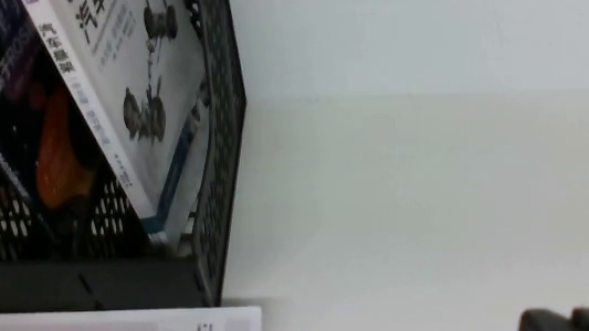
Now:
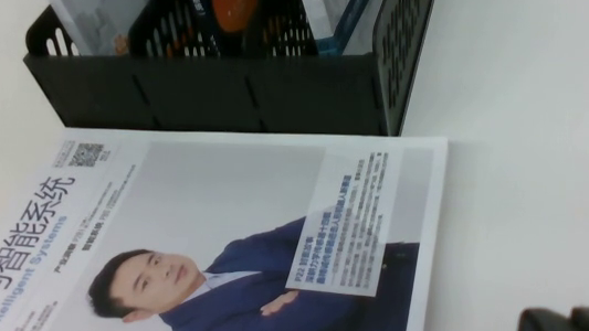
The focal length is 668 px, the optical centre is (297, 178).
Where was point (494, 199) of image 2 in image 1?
out of view
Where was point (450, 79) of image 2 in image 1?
[260, 233]
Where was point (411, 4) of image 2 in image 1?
[221, 175]
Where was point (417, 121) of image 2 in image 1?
[236, 273]
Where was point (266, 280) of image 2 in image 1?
out of view
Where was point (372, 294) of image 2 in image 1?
out of view
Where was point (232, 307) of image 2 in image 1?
out of view
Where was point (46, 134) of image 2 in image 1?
out of view
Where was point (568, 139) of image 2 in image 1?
[355, 290]
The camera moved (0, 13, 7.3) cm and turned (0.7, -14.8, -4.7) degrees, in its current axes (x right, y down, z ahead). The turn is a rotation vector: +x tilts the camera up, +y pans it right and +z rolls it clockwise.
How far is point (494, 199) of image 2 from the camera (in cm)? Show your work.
Match in image 1: out of view, so can't triangulate
Depth by eye ≈ 40.8 cm
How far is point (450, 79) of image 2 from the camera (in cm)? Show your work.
Match in image 1: (260, 233)
Lens distortion: small
Corrected for the turn = (260, 233) rotated by (-0.7, 14.8, 4.7) degrees = (429, 246)
Disparity in y = 246 - 79 = 167 px
Pixels from centre = 246 - 178 = 68 px
Depth = (focal length × move down - pixels from centre × move ahead) / disparity = (668 × 13 - 68 × 7.3) / 167 = (8684 - 496.4) / 167 = 8187.6 / 167 = 49.0 cm
